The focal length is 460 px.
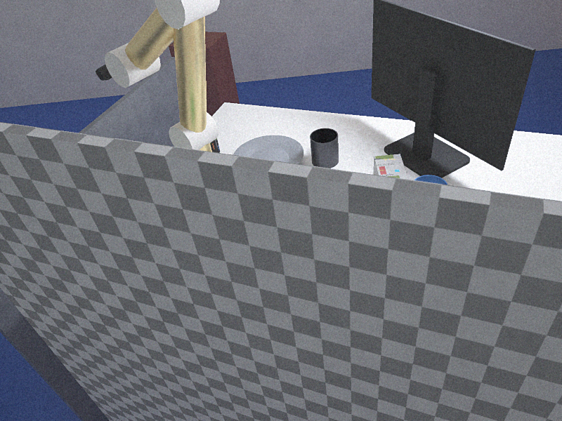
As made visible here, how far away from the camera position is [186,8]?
0.94 meters

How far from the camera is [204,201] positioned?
556 millimetres

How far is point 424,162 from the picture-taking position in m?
1.37

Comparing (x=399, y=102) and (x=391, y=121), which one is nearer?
(x=399, y=102)

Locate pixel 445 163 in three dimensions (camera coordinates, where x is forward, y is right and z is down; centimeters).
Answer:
(135.5, 48.8, -14.1)

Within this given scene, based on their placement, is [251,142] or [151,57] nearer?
[151,57]

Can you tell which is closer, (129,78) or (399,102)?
(129,78)

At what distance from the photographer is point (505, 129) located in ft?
3.63

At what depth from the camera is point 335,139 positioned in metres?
1.36

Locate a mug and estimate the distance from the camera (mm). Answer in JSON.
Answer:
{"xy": [324, 151], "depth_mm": 1369}

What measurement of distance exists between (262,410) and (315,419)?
0.13 meters

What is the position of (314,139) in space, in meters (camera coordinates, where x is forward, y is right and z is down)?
(1.425, 0.104, -0.220)

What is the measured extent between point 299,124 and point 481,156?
644mm

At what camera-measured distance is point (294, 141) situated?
59.39 inches

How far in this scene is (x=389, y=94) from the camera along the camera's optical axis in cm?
142.9

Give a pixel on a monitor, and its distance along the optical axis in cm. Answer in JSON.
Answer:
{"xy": [447, 88], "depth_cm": 121.2}

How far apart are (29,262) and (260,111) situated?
1051 millimetres

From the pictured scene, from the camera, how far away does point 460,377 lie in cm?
60.3

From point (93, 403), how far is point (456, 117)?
1.55 metres
